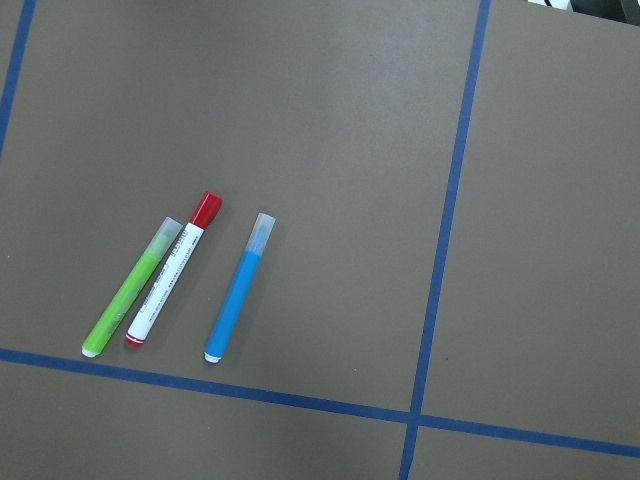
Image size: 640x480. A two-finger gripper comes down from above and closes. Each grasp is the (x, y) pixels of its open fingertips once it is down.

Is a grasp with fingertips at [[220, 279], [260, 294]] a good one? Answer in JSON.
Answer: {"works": true}

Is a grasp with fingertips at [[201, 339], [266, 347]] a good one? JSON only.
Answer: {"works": false, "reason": "off_balance"}

